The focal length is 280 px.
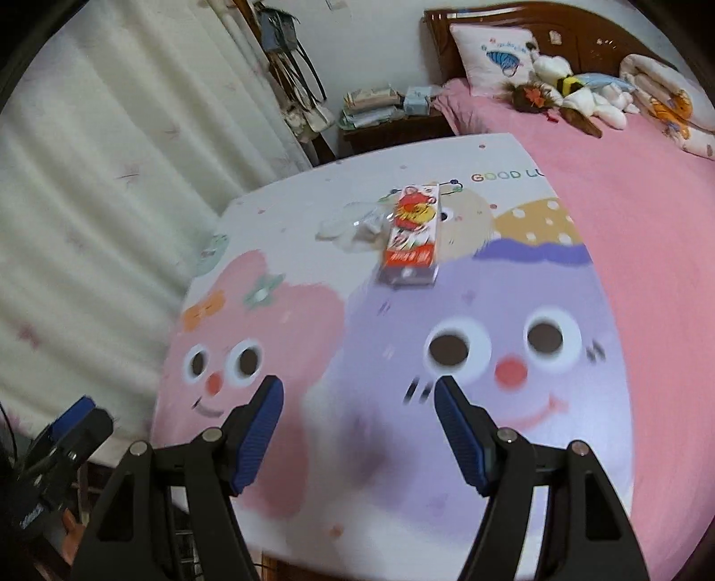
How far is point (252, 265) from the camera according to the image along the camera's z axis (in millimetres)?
429

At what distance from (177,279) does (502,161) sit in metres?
0.65

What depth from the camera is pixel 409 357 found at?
265 mm

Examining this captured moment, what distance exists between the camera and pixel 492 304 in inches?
10.22

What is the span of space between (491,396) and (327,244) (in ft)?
0.96

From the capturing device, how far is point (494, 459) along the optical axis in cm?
6.4

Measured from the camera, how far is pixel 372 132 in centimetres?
96.0

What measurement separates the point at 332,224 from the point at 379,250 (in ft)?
0.35

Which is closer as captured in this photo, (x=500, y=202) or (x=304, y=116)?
(x=500, y=202)

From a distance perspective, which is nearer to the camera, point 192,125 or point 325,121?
point 192,125

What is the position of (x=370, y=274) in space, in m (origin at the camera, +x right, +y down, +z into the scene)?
(0.014, -0.039, 0.332)

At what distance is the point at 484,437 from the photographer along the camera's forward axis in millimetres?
71

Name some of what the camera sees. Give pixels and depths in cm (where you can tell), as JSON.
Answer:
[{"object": "crumpled clear plastic wrapper", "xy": [354, 225]}, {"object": "cartoon tablecloth", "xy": [562, 421], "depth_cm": 17.9}, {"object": "pink bed", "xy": [626, 178]}]

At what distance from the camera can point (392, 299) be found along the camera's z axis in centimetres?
30.5

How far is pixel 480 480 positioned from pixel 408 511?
0.19 m

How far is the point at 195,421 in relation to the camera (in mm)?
317

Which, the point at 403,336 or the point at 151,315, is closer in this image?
the point at 403,336

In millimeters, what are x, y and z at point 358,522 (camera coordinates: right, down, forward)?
(0, 201, 198)
